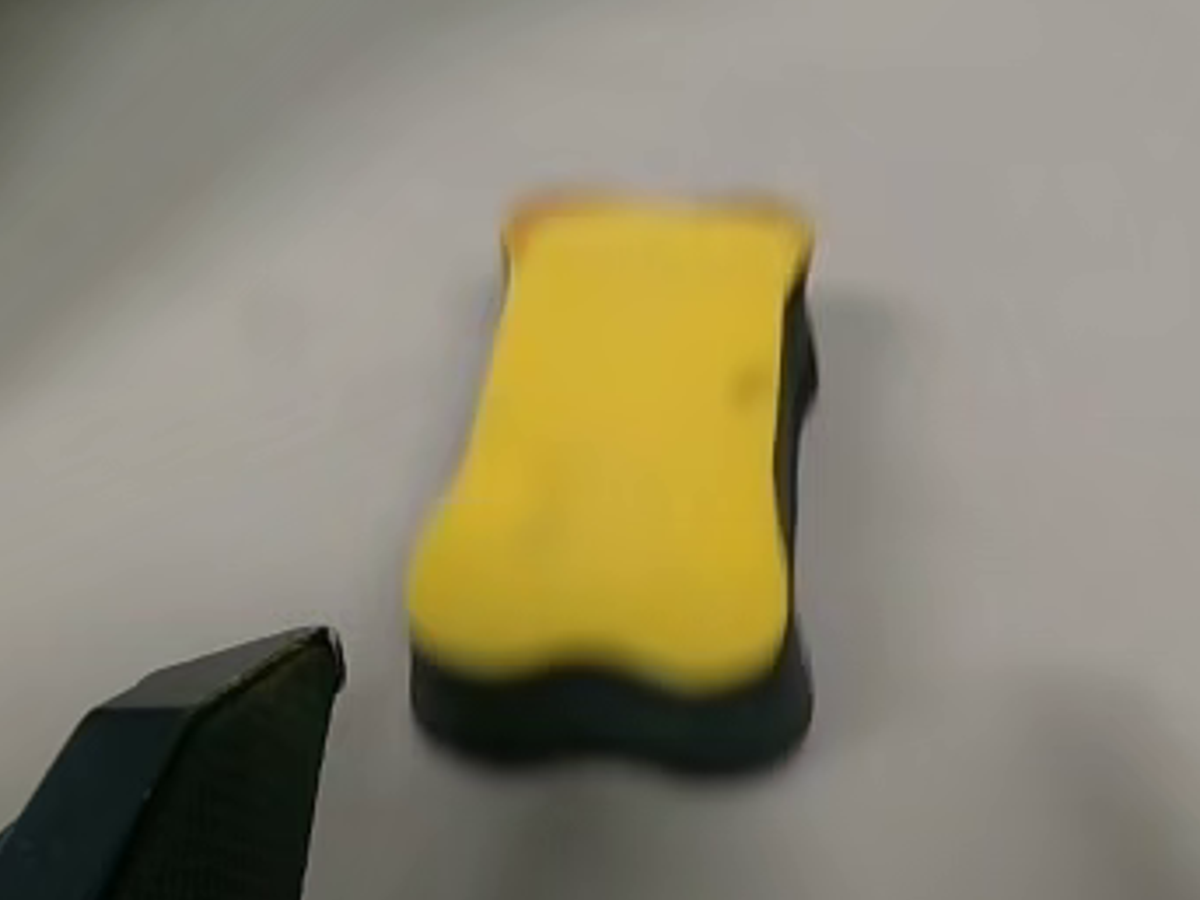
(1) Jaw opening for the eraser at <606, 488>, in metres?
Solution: 0.034
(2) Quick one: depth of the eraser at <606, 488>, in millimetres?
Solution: 132
